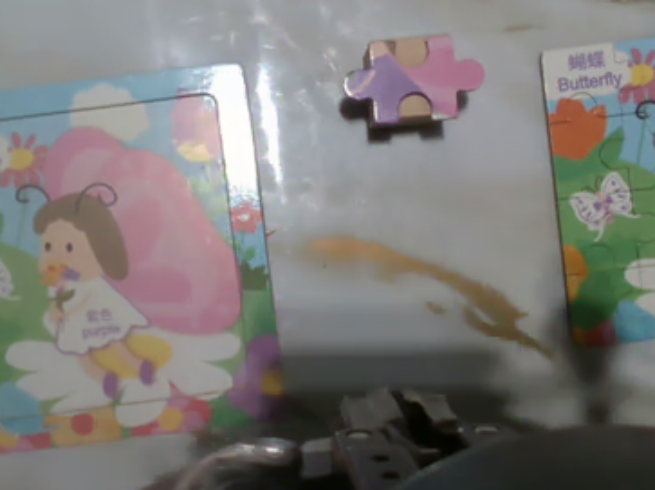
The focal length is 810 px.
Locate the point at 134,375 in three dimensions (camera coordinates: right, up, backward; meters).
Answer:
(-0.078, -0.053, -0.325)

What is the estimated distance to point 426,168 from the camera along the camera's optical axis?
336 millimetres

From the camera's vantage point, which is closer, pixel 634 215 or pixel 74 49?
pixel 74 49

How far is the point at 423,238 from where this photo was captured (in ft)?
1.104

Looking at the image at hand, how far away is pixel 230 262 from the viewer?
0.328m

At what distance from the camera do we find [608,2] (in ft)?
1.120

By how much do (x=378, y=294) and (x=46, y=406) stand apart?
142 mm

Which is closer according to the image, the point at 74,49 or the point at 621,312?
the point at 74,49

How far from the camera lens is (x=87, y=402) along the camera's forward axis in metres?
0.323

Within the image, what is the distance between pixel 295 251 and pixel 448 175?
6.9 cm

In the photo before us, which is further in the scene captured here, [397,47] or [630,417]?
[630,417]

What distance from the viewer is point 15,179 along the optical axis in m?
0.319

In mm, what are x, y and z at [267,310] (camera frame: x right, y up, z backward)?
(-24, -27, -330)

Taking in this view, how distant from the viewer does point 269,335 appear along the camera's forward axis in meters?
0.331

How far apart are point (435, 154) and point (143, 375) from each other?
14.9 cm

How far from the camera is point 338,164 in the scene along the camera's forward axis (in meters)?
0.333

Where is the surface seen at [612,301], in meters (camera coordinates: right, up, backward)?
(0.114, -0.023, -0.343)

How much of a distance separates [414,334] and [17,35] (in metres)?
0.201

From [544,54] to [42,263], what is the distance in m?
0.219

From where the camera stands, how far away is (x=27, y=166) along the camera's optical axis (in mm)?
319

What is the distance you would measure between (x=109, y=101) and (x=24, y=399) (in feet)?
0.410
